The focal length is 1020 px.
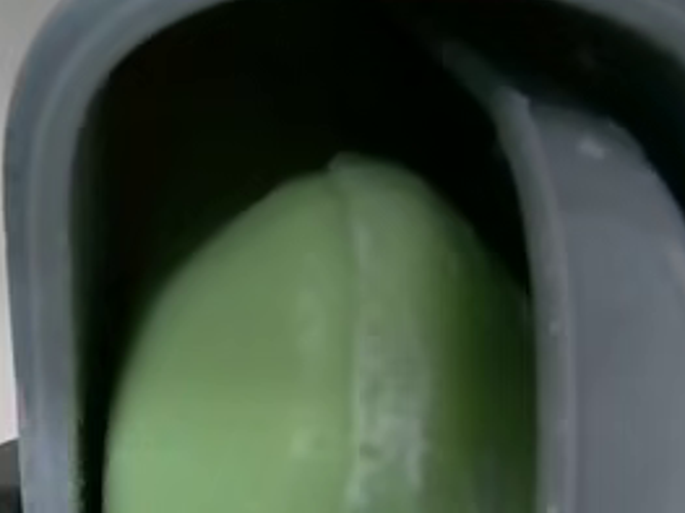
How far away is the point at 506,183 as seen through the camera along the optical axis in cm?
6.2

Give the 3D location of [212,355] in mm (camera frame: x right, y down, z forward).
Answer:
(-7, 6, 57)

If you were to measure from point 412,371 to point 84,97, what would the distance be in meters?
0.025

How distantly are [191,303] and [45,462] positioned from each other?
1.3cm

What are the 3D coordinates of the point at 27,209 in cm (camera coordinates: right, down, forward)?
(-1.9, -0.3, 6.0)

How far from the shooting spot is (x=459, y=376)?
0.055m

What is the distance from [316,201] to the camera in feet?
0.191

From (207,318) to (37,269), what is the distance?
0.011 m

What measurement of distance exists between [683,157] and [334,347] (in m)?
0.030

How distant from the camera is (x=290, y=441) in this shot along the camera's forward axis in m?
0.053

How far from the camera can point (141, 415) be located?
0.058 meters

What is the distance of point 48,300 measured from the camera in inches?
2.32

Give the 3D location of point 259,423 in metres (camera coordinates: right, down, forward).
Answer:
(-0.005, 0.009, 0.054)

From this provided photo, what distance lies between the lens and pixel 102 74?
60 millimetres

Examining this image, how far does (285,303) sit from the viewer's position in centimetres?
5.6

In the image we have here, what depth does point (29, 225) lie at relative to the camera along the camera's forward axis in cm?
6.0
